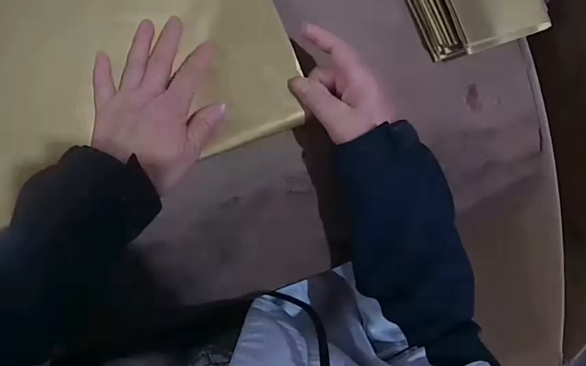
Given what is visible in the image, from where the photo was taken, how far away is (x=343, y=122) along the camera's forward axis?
0.325 meters

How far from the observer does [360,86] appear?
12.40 inches

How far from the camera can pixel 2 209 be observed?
0.298 m

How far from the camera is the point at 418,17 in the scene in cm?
40.6

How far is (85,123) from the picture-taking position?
0.318 m

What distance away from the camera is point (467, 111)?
17.39 inches

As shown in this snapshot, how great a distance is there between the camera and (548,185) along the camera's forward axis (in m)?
0.497

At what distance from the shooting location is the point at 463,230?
58.2cm

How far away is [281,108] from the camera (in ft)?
1.176

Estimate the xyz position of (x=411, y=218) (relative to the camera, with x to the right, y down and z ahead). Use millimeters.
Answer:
(94, 27, 320)
